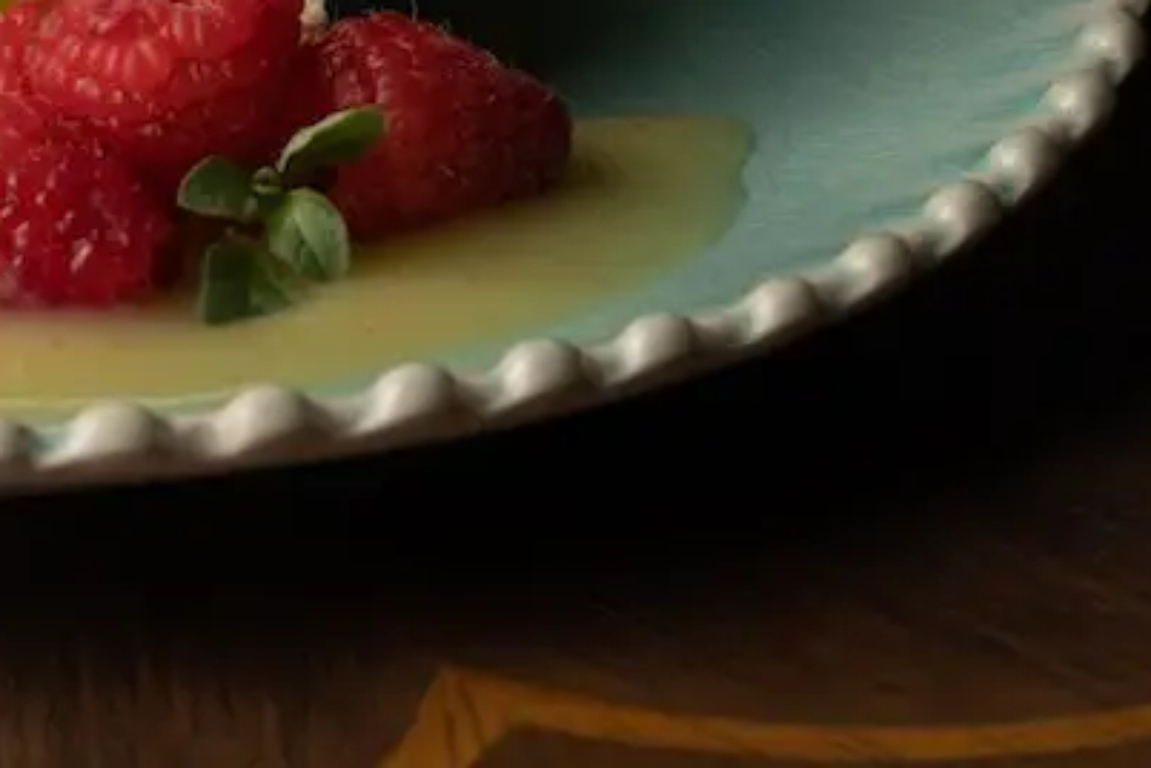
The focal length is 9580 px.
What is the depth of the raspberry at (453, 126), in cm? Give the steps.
Endpoints: (304, 118), (571, 118)
Real size ≈ 1.9 cm
Apparent size = 571 - 304 = 267 px
Distance = focal length × real size / apparent size = 9580 × 1.9 / 267 = 68.2 cm
